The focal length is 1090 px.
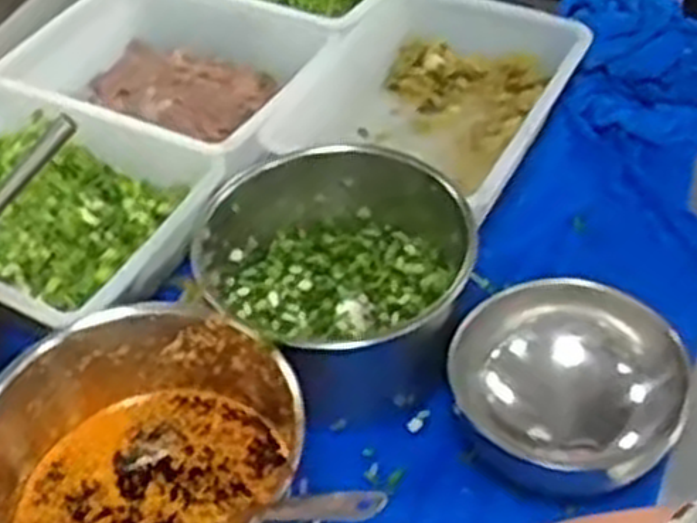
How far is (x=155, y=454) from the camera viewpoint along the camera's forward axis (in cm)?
71.1

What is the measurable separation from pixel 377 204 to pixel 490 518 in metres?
0.261

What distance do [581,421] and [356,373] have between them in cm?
16.0

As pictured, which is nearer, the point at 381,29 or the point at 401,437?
the point at 401,437

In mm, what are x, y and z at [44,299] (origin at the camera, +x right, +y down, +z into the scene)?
(-221, 28, 798)

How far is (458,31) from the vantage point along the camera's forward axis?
3.439 ft

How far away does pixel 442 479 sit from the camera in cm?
74.8

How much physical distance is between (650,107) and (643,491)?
40.5 cm

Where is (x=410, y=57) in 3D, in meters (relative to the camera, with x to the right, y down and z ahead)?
(0.059, -0.197, 1.051)

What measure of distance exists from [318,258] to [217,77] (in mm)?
293

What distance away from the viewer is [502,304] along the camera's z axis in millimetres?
754

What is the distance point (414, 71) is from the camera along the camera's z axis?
104.6cm

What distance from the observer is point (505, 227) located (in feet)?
3.014

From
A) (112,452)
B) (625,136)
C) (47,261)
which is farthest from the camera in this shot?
(625,136)

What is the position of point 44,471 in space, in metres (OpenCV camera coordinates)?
(-0.193, 0.133, 0.702)

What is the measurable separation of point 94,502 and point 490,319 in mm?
284

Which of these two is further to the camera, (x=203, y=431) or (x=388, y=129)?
(x=388, y=129)

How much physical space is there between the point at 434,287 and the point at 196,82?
0.379 meters

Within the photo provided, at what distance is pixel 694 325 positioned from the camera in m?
0.837

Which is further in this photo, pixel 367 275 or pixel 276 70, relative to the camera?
pixel 276 70

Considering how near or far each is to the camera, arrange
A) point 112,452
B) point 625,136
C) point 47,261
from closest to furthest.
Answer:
point 112,452, point 47,261, point 625,136

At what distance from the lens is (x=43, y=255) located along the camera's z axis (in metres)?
0.832

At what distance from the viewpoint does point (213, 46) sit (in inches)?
41.90
